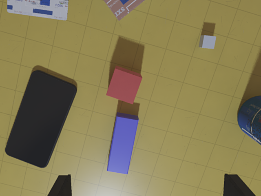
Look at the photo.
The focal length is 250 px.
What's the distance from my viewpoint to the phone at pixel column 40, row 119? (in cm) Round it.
38 centimetres
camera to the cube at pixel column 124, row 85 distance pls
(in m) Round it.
0.34 metres
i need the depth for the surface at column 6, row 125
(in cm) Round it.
39 centimetres
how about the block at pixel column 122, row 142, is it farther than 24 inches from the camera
nope
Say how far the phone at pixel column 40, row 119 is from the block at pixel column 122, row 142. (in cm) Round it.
13 centimetres
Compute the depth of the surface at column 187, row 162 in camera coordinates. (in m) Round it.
0.42 metres
